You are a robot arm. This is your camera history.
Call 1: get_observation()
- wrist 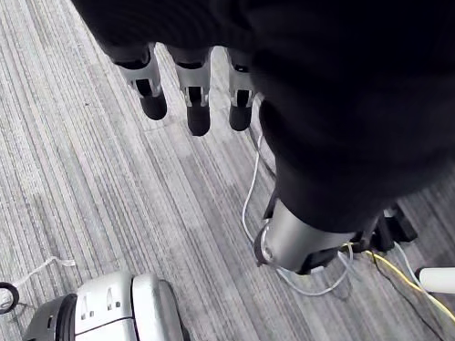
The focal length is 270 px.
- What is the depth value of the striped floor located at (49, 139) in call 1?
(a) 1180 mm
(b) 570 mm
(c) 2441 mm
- b
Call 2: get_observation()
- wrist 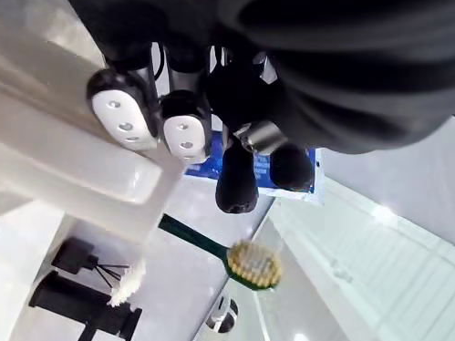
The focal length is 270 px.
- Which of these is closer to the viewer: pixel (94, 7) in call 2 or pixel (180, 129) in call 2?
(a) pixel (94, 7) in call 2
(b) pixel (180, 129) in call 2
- a
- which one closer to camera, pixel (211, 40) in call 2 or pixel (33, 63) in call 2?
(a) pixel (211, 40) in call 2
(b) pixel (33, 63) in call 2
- a
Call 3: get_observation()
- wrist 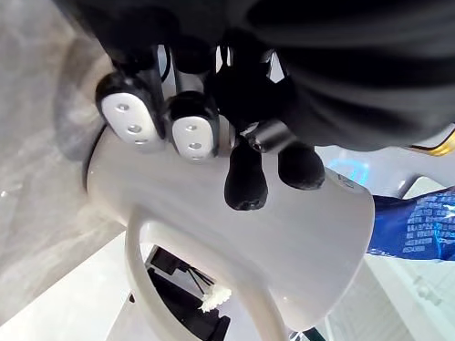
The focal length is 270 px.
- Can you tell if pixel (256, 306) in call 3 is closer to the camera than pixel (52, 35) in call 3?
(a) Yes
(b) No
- b
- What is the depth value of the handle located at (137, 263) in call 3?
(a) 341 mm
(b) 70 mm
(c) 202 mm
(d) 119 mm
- d
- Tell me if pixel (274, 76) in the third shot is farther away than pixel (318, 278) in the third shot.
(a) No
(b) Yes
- a
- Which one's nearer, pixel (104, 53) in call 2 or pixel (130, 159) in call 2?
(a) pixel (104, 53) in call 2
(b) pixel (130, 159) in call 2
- a
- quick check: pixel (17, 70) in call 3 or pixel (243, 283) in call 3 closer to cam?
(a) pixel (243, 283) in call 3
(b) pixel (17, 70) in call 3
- b
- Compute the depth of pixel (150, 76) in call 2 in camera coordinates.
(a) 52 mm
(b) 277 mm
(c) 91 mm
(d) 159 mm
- c
